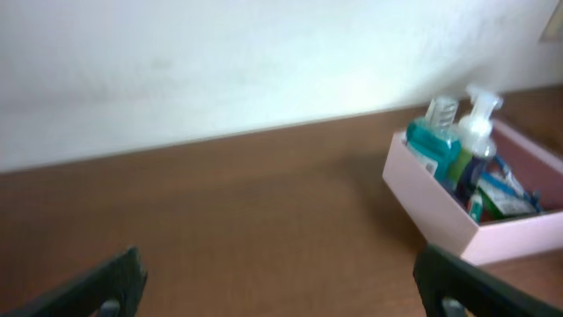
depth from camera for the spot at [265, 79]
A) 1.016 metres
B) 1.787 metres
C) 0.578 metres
C)
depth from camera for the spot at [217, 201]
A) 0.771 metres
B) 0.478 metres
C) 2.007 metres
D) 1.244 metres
B)
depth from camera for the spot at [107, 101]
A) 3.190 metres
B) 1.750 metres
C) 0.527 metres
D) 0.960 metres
C)
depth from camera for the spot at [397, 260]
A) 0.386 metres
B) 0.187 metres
A)
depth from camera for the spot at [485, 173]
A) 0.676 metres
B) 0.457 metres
B)
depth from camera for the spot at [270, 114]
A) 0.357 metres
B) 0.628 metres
B)
